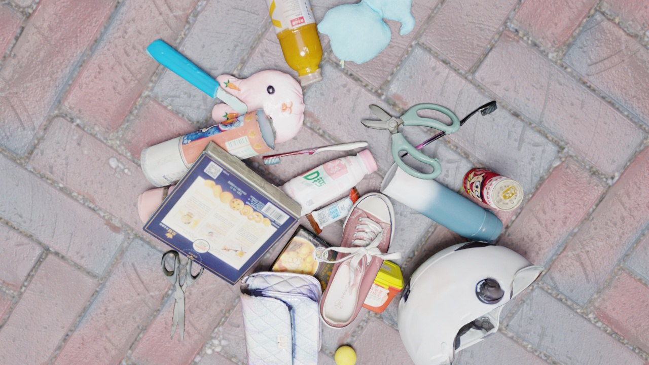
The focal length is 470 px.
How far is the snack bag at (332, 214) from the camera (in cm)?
82.4
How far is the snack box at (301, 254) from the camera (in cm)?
83.2
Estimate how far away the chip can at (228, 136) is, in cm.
75.5
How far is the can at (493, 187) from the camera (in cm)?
77.2
